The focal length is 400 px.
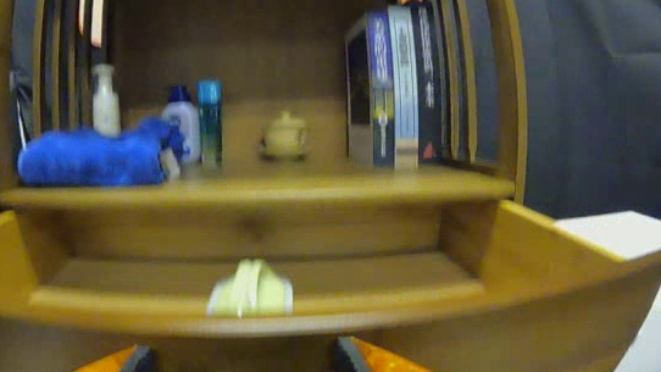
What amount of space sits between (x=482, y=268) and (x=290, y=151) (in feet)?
1.166

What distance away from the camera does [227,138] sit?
0.693m

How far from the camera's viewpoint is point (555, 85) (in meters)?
1.256

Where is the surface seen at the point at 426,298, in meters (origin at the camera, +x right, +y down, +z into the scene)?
(0.103, 0.131, 0.393)

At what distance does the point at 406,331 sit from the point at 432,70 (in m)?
0.484

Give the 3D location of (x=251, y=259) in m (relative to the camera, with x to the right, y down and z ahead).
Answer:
(-0.097, 0.106, 0.489)

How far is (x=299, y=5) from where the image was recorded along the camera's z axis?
0.675m

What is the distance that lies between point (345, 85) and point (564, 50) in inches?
43.18

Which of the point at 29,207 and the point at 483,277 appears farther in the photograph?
the point at 483,277

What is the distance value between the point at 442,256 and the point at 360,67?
338 millimetres

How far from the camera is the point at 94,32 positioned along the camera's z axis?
564mm

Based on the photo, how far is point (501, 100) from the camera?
0.410 m

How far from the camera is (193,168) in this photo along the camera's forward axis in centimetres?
53.5

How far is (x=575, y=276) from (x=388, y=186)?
215 mm

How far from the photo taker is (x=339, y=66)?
706 mm

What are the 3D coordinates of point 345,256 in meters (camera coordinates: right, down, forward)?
(0.022, 0.104, 0.509)

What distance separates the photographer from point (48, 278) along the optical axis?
14.11 inches

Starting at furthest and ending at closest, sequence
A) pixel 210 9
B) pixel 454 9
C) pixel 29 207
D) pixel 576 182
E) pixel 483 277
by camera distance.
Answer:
pixel 576 182 > pixel 210 9 > pixel 454 9 > pixel 483 277 > pixel 29 207

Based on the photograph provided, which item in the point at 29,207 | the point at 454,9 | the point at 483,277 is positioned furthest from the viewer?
the point at 454,9

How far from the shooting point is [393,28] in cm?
52.4

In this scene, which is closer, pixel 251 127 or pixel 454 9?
pixel 454 9

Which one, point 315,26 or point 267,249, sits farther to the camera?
point 315,26

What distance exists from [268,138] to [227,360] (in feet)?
1.724
